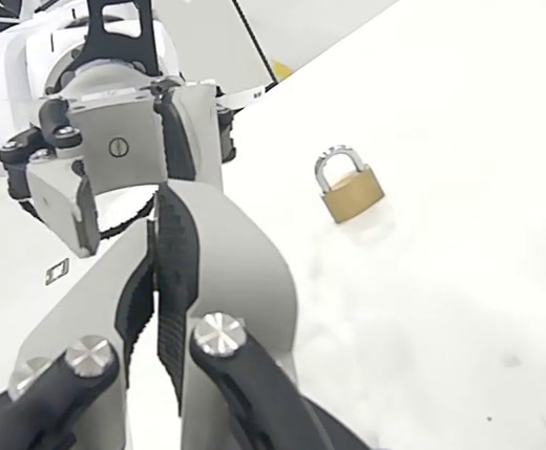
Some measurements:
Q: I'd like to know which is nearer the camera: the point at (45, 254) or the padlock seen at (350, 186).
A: the padlock seen at (350, 186)
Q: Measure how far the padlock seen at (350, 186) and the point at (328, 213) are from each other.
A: 1.5 in
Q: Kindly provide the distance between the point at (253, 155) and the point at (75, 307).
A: 20.2 in
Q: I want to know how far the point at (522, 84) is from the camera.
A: 18.0 in
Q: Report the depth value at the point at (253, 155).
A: 23.5 in
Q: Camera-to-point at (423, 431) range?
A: 11.3 in
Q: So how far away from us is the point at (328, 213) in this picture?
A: 17.9 in
